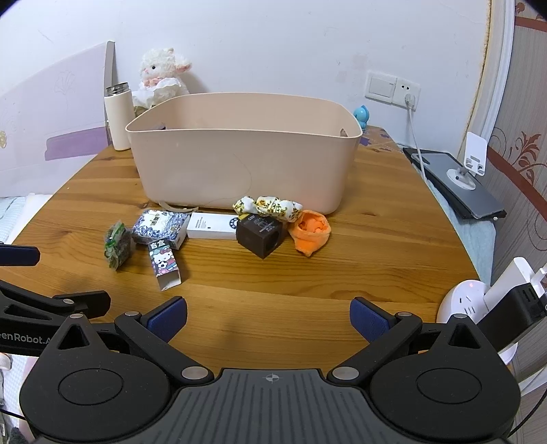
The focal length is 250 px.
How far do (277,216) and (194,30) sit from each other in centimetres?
64.7

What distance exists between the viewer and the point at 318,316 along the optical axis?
225 millimetres

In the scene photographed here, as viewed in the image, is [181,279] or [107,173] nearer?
[181,279]

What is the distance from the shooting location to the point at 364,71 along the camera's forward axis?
1.862 feet

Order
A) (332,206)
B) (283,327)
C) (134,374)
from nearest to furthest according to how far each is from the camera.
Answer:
(134,374) → (283,327) → (332,206)

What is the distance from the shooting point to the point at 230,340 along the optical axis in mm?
203

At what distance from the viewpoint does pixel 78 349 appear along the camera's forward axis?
2.13 inches

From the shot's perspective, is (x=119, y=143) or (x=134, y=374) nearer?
(x=134, y=374)

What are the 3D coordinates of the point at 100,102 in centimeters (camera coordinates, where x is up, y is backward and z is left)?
(41.9, -56.4, 53.1)

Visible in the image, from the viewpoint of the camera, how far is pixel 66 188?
366 millimetres

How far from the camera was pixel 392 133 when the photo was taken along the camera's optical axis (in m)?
0.69

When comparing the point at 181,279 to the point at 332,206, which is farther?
the point at 332,206

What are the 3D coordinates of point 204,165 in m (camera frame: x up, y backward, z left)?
(0.082, -0.268, 0.077)

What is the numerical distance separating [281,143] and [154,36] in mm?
664

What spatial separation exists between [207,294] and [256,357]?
0.259ft

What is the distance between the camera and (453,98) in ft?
1.85

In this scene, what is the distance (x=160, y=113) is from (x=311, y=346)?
0.39 metres

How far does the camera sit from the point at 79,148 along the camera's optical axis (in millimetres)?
641

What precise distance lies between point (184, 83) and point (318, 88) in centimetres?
39.2

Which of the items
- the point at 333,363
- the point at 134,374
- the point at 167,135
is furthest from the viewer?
the point at 167,135

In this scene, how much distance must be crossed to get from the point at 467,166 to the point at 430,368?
2.113 ft

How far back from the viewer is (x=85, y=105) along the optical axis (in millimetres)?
563

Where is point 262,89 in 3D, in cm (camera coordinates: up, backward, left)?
(42.6, -63.5, 3.4)
